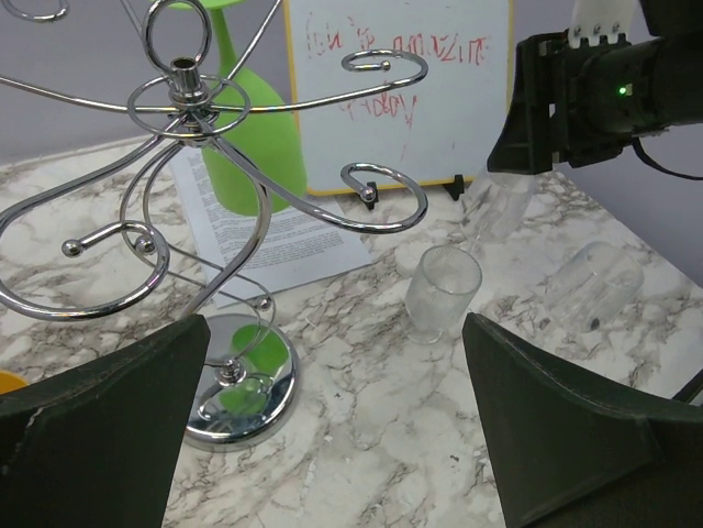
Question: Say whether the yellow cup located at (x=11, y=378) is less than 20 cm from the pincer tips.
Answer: no

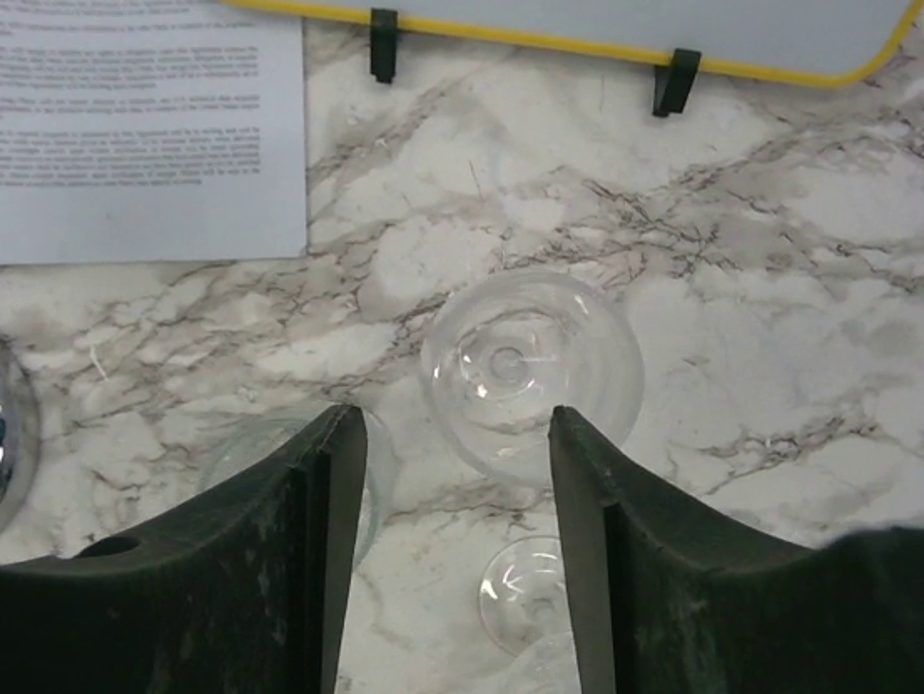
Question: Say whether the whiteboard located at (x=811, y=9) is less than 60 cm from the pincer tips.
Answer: yes

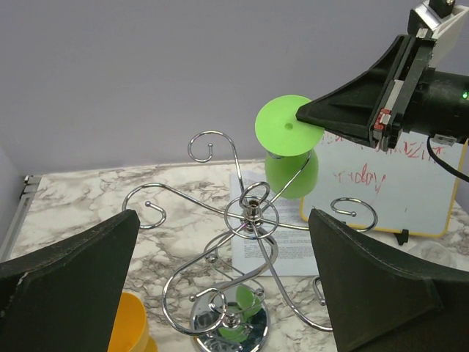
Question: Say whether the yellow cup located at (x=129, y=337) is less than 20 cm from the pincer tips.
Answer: no

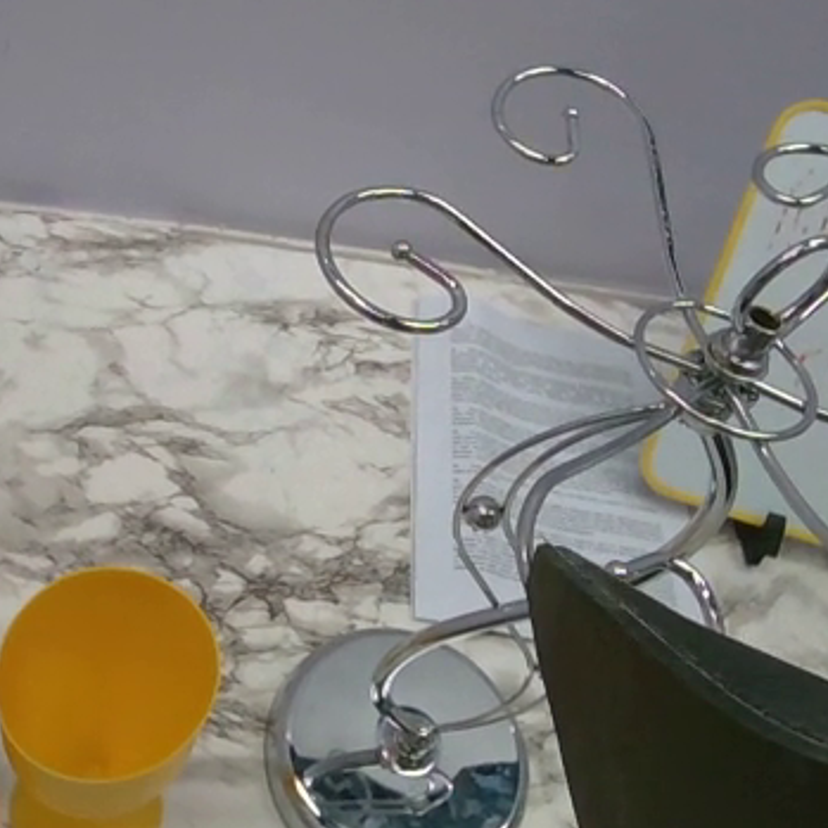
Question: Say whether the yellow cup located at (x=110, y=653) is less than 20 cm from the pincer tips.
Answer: no

